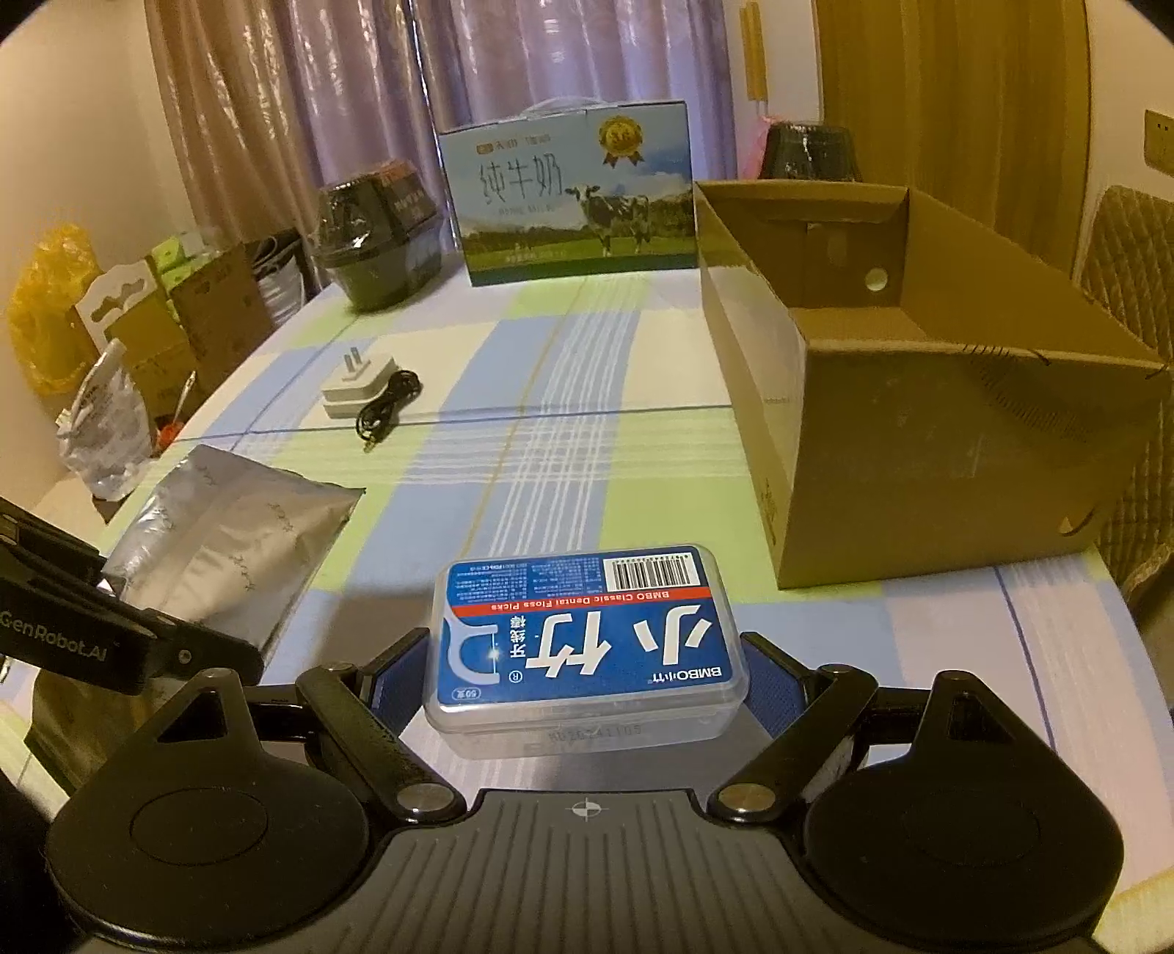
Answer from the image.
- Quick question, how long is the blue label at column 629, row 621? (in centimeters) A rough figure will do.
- The overall length of the blue label at column 629, row 621 works out to 7 centimeters.
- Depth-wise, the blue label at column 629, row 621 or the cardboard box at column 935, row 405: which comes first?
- Measured from the camera, the closer of the blue label at column 629, row 621 and the cardboard box at column 935, row 405 is the blue label.
